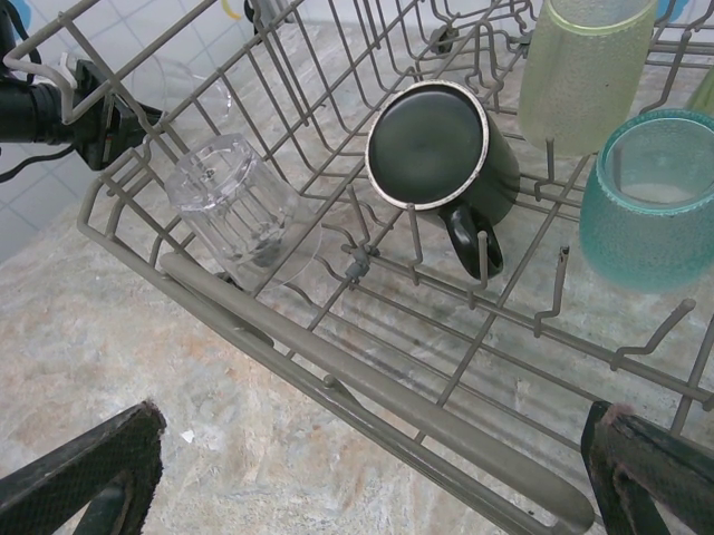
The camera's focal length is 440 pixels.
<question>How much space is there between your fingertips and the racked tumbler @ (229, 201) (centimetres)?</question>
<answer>around 21.2 centimetres</answer>
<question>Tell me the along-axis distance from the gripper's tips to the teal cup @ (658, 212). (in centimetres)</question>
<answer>around 11.7 centimetres</answer>
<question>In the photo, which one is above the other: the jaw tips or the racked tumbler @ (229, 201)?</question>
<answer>the racked tumbler @ (229, 201)</answer>
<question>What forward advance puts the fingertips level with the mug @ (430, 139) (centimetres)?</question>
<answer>around 20.2 centimetres</answer>
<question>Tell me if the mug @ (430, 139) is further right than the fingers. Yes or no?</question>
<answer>yes</answer>
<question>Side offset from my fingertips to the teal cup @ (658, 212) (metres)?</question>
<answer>right: 0.130 metres</answer>
